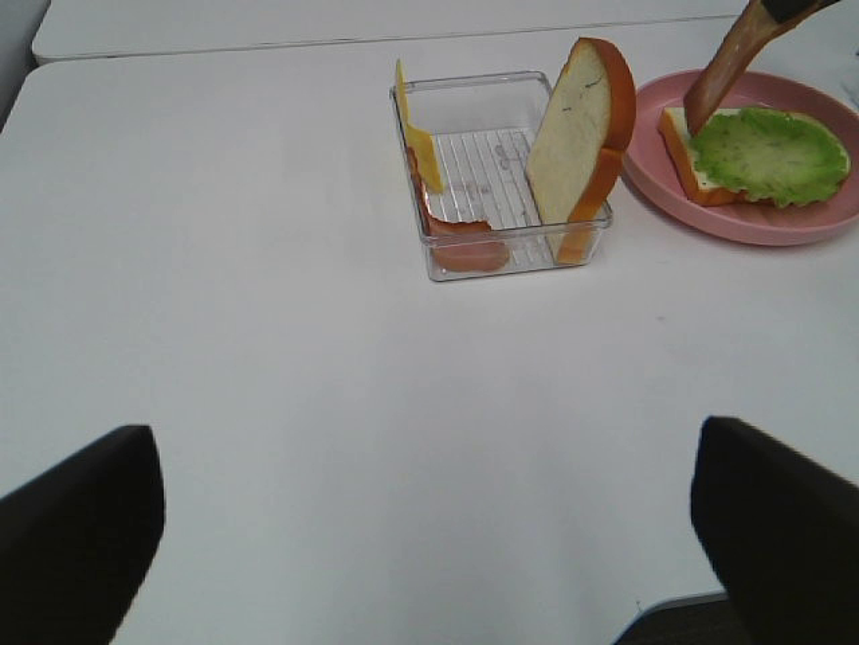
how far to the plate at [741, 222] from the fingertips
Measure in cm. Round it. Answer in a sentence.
The straight-line distance between the gripper tips and the plate at [741, 222] is 44 cm.

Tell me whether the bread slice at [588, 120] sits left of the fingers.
Nope

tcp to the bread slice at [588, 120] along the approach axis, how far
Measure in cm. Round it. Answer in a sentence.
In the gripper's forward direction, the gap from the tips to the bread slice at [588, 120] measures 35 cm.

